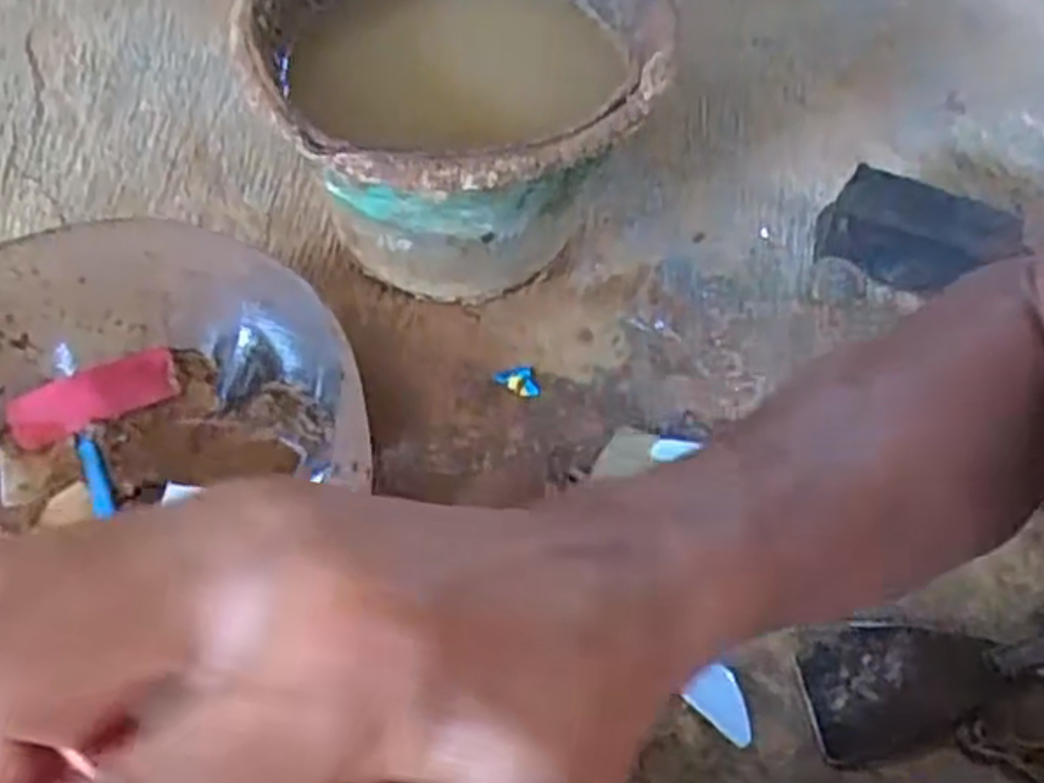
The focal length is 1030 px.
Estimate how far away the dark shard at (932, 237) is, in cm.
69.6
